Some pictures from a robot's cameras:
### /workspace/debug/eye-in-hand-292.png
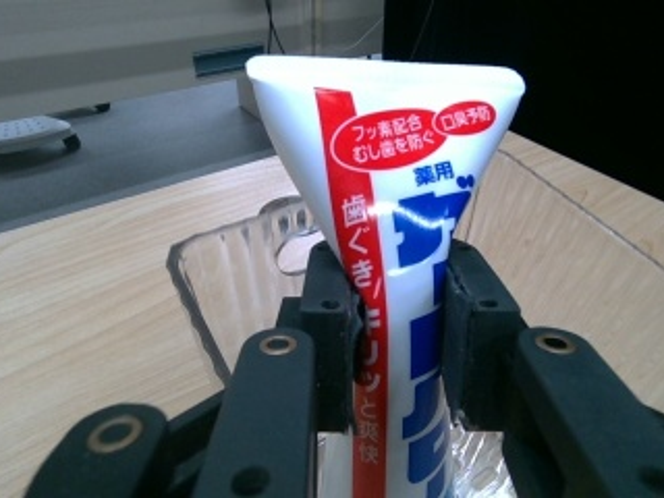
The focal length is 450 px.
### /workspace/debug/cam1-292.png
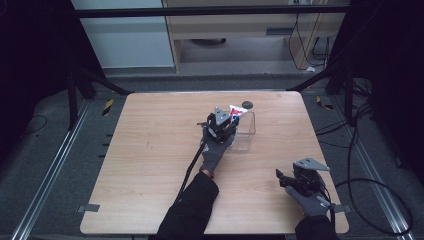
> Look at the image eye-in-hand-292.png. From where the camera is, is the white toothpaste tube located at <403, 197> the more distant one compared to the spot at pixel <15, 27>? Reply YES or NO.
NO
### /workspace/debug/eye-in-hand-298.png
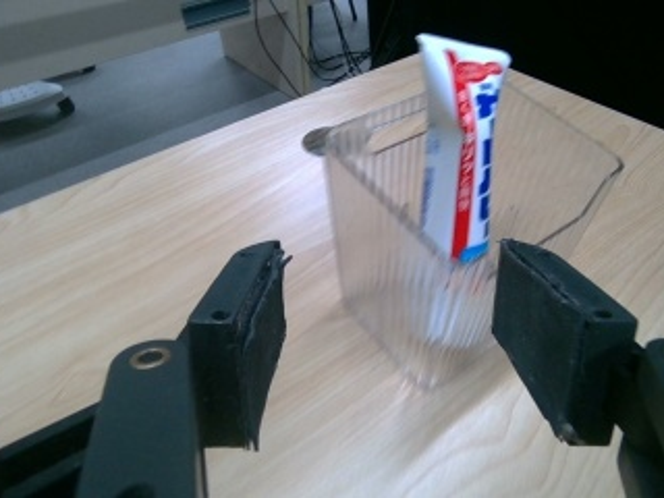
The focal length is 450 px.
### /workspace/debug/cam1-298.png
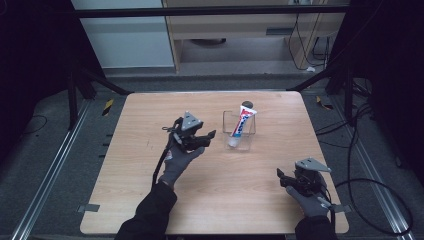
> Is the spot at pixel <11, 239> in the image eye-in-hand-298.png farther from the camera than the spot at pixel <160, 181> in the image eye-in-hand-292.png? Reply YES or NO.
NO
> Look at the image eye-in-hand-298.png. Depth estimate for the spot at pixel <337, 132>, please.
about 20.2 cm
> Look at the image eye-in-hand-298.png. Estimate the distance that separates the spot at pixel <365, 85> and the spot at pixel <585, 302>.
about 44.1 cm
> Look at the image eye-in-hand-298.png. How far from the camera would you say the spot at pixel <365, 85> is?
about 47.5 cm
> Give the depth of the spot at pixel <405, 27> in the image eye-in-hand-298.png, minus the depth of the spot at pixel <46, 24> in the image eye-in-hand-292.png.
19.3 cm
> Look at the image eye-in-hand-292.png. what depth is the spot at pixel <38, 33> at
about 100.2 cm
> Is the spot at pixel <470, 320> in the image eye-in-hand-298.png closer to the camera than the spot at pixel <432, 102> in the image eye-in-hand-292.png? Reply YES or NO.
NO
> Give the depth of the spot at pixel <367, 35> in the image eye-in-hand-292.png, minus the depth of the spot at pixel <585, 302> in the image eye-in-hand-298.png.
136.9 cm
